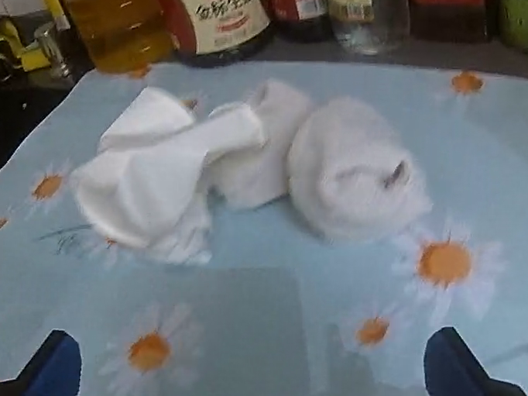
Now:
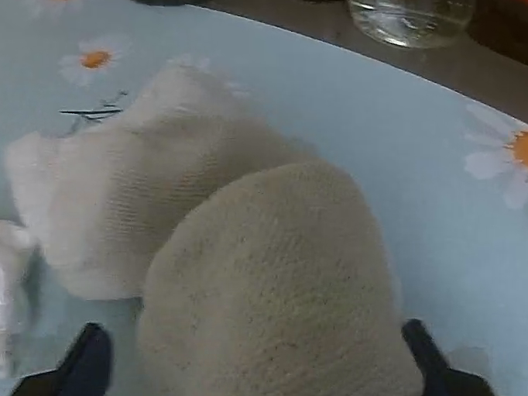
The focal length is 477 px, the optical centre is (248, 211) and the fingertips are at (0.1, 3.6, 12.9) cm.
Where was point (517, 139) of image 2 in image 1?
[453, 80]
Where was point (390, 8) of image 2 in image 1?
[362, 33]
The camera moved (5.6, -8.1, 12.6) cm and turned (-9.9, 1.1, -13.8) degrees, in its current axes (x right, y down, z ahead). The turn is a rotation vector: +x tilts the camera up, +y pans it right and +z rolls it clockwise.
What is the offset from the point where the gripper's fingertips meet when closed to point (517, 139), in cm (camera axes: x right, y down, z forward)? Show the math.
Same point in image 1: (453, 80)
Lens distortion: noticeable, but triangulation still works here
Without the rotation = (453, 80) rotated by (9.9, -1.1, 13.8) degrees = (490, 44)
Shift in y = 44 - 139 = -95 px
Pixels from centre = 44 - 211 = -167 px
Depth = (focal length * move down - pixels from centre * move ahead) / shift = (477 * (-8.1) - (-167) * 12.6) / (-95) = (-3863.7 - (-2104.2)) / (-95) = -1759.5 / (-95) = 18.5 cm
Right of the camera: about 11.9 cm
Down from the camera: about -3.2 cm
Offset = (right, down, depth) - fingertips = (11.9, -3.2, 18.5) - (0.1, 3.6, 12.9) = (11.8, -6.8, 5.6) cm
Between the fingers? no
